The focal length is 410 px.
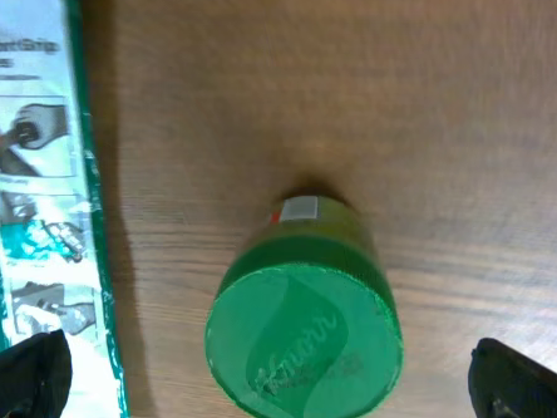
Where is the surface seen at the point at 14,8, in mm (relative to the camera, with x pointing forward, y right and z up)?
(180, -121, 92)

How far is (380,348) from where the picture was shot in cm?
12.9

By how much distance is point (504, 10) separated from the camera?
17.4cm

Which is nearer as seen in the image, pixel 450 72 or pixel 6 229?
pixel 450 72

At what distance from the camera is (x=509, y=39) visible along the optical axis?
0.579ft

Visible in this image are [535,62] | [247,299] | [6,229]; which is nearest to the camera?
[247,299]

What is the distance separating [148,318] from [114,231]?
0.180 ft

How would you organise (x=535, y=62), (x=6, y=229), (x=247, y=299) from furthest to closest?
(x=6, y=229), (x=535, y=62), (x=247, y=299)

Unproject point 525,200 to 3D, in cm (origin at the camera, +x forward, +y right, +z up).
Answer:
(19.4, 11.5, 0.4)

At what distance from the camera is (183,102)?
0.648 ft

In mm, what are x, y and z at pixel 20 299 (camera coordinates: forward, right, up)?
(223, -146, -51)

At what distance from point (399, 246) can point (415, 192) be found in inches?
1.12

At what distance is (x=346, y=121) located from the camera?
0.632 feet

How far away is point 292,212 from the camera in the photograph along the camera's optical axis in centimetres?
17.8

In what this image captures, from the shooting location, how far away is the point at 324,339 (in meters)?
0.130

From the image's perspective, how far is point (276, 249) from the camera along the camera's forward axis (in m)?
0.137

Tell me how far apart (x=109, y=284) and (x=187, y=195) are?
67mm

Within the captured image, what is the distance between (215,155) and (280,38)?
0.063 meters

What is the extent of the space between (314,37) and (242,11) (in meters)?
0.034

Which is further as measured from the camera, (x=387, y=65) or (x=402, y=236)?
(x=402, y=236)

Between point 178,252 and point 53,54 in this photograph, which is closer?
point 53,54

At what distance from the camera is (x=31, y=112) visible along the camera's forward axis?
191 mm

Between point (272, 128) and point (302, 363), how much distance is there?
11.0 cm
